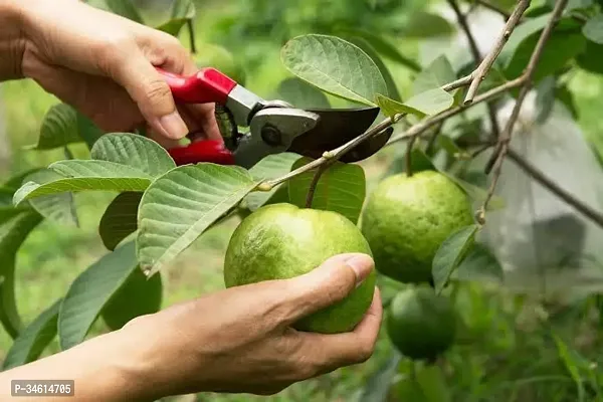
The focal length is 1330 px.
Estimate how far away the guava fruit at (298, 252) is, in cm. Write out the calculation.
Edges: (223, 269), (374, 270)
Real span: about 7.2 cm
Span in the image = sqrt((374 - 223)^2 + (270 - 269)^2) = 151 px
Depth = focal length * real span / span in the image = 1330 * 7.2 / 151 = 63.4 cm
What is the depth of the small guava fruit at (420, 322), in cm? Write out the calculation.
Edges: (420, 285), (420, 359)
Real span: about 5.3 cm
Span in the image = 359 - 285 = 74 px
Depth = focal length * real span / span in the image = 1330 * 5.3 / 74 = 95.3 cm
